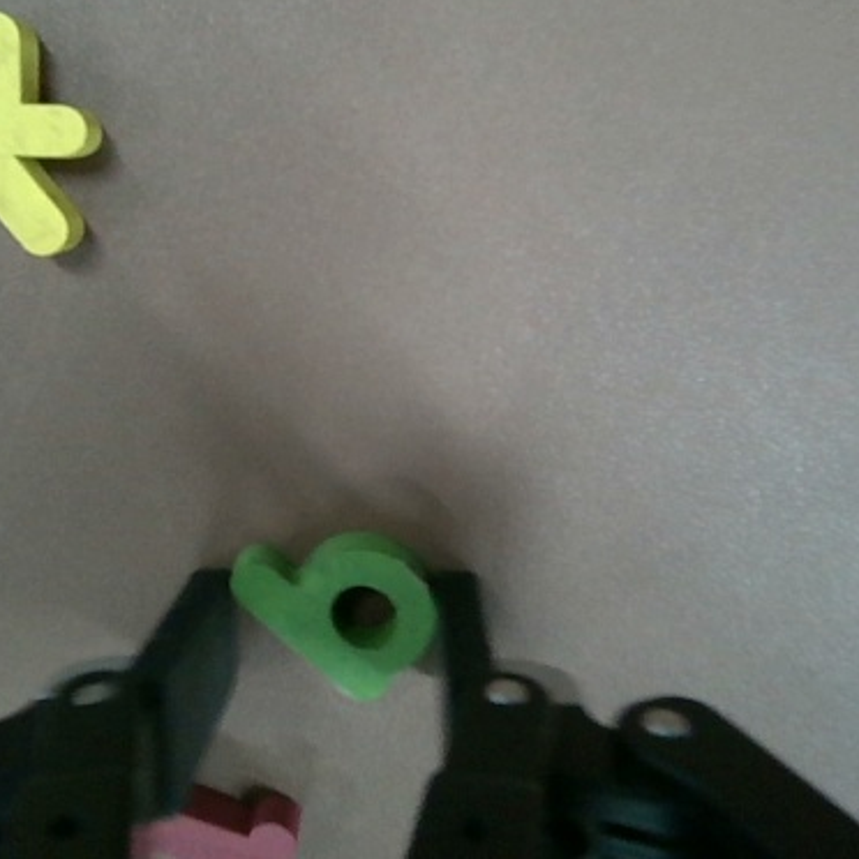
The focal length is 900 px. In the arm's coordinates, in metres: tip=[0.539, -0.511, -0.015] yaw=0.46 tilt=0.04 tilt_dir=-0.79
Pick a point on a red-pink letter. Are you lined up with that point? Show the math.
Red-pink letter: at (227, 827)
Where the gripper would land: (329, 653)
Gap right in the image ≈ -0.018 m
Gap up in the image ≈ -0.025 m
Image right, in the arm's axes = (cos(yaw), sin(yaw)) = (cos(0.46), sin(0.46)) = (0.896, 0.444)
Image up, in the arm's axes = (-sin(yaw), cos(yaw)) = (-0.444, 0.896)
Move = gap right × image right + gap up × image up = -0.018 × (0.896, 0.444) + (-0.025) × (-0.444, 0.896) = (-0.005, -0.030) m
Target = tip + move = (0.539, -0.511) + (-0.005, -0.030) = (0.534, -0.541) m
Distance to move = √((-0.005)² + (-0.030)²) = 0.030 m
Lined up (within 0.02 m)? 0.030 ≥ 0.02, so no
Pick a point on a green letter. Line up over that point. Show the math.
Green letter: at (345, 613)
Where the gripper would land: (329, 653)
Gap right in the image ≈ 0.004 m
Gap up in the image ≈ 0.014 m
Image right, in the arm's axes = (cos(yaw), sin(yaw)) = (cos(0.46), sin(0.46)) = (0.896, 0.444)
Image up, in the arm's axes = (-sin(yaw), cos(yaw)) = (-0.444, 0.896)
Move = gap right × image right + gap up × image up = 0.004 × (0.896, 0.444) + 0.014 × (-0.444, 0.896) = (-0.003, 0.014) m
Target = tip + move = (0.539, -0.511) + (-0.003, 0.014) = (0.536, -0.497) m
Distance to move = √((-0.003)² + 0.014²) = 0.014 m
Lined up before the move (within 0.02 m)? 0.014 < 0.02, so yes
